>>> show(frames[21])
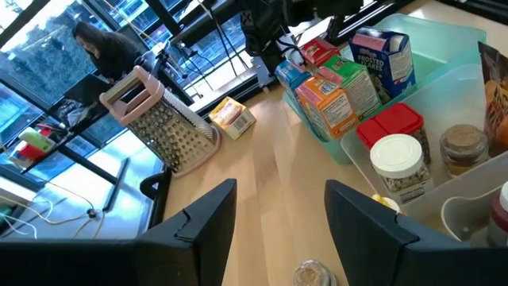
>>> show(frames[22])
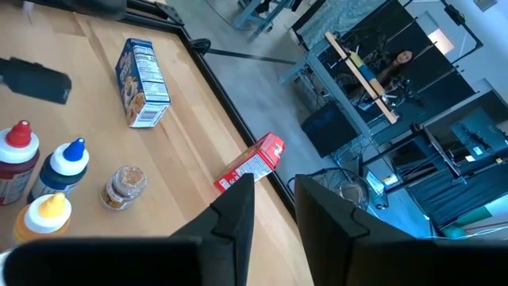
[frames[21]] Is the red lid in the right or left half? right
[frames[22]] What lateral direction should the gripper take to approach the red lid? left
